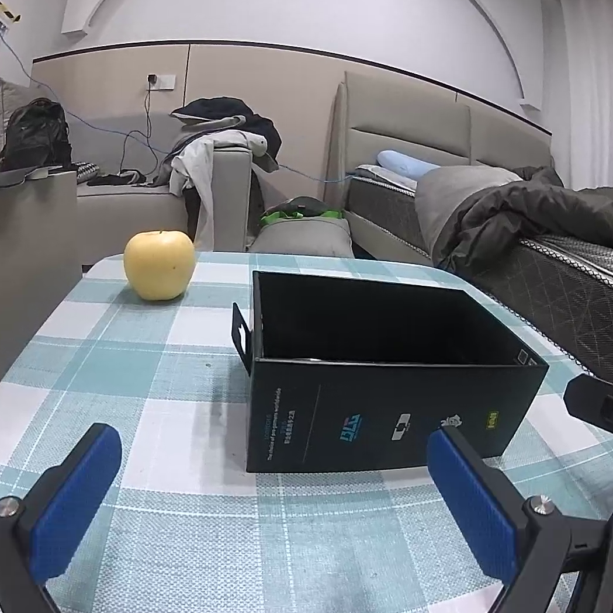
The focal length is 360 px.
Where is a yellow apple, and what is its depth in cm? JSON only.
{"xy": [156, 258], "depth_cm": 32.7}
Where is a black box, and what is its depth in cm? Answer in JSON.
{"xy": [358, 369], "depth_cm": 15.5}
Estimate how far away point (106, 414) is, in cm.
20.7
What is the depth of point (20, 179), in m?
0.27
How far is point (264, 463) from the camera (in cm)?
17.9
